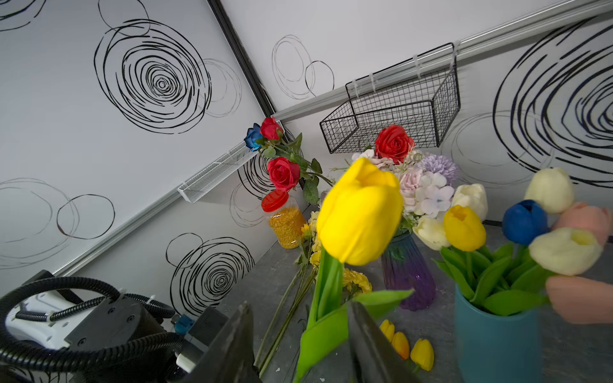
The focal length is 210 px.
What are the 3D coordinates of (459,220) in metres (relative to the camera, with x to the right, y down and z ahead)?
(0.161, 0.028, 0.215)

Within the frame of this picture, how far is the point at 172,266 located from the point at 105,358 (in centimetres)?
66.6

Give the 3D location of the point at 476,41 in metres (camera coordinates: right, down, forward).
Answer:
(0.324, -0.255, 0.393)

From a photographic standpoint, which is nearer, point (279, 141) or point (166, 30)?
point (279, 141)

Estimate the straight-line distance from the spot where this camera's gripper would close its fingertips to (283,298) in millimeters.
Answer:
624

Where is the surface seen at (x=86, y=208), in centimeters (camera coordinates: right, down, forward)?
(-59.9, 4.6, 60.0)

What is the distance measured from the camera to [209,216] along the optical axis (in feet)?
2.687

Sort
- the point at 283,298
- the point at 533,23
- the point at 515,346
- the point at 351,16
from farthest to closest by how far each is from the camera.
the point at 283,298
the point at 351,16
the point at 533,23
the point at 515,346

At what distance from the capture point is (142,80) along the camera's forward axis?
66.4cm

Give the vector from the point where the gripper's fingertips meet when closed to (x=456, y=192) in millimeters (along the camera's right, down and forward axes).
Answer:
(181, -49, 153)

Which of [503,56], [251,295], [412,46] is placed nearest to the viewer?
[503,56]

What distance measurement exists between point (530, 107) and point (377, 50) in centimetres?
33.5

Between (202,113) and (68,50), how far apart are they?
346 millimetres

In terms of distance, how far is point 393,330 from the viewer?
449 mm

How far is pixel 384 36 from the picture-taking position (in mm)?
510

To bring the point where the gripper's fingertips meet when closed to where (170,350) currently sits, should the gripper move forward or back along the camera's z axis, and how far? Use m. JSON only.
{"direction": "forward", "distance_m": 0.130}

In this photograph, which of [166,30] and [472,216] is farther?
[166,30]

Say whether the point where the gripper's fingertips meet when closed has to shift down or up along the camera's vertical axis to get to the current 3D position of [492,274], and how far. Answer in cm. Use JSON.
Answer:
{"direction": "down", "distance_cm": 3.6}

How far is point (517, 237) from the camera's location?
21.5cm

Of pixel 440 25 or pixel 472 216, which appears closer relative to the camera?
pixel 472 216

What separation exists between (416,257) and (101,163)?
852 mm

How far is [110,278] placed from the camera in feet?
2.111

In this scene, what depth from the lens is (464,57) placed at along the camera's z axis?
0.412 m

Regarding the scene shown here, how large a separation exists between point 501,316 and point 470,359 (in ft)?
0.370

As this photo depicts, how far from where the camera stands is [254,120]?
0.916 metres

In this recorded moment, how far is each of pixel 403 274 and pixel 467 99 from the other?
0.393 m

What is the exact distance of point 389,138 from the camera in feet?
1.299
